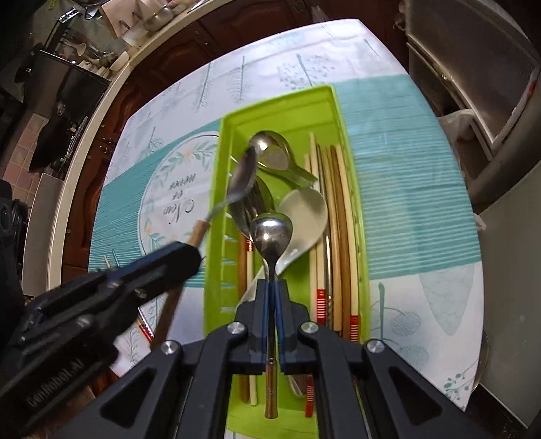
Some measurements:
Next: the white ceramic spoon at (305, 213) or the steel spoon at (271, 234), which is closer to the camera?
Of the two, the white ceramic spoon at (305, 213) and the steel spoon at (271, 234), the one nearest the camera is the steel spoon.
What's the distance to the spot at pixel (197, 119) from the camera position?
From the lens, the spot at pixel (197, 119) is about 30.9cm away.
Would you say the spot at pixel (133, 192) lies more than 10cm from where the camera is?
yep
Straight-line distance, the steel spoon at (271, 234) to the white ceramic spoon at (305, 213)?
The white ceramic spoon at (305, 213) lies at a distance from the steel spoon at (271, 234) of about 4.8cm.
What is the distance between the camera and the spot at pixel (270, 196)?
The z-distance from the camera to the spot at pixel (270, 196) is 18.3cm.
